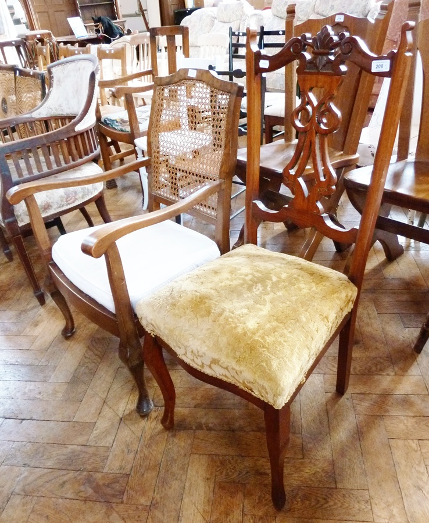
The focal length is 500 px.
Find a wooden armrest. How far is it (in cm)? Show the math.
Location: (70, 182)
Endpoints: (6, 195), (149, 164)
Apparent span = sqrt((149 - 6)^2 + (195 - 164)^2) = 146 px
Physical span: about 41.5 cm
Distance from the camera = focal length * physical span / apparent span = 500 * 41.5 / 146 = 142.1 cm
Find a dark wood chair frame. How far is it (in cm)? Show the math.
Location: (304, 211)
Endpoints: (276, 507), (346, 40)
Apparent span = sqrt((346 - 276)^2 + (507 - 40)^2) = 472 px
Physical span: about 111.3 cm
Distance from the camera = focal length * physical span / apparent span = 500 * 111.3 / 472 = 117.9 cm
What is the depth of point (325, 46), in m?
1.099
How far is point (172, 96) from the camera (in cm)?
148.8
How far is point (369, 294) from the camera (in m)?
1.756
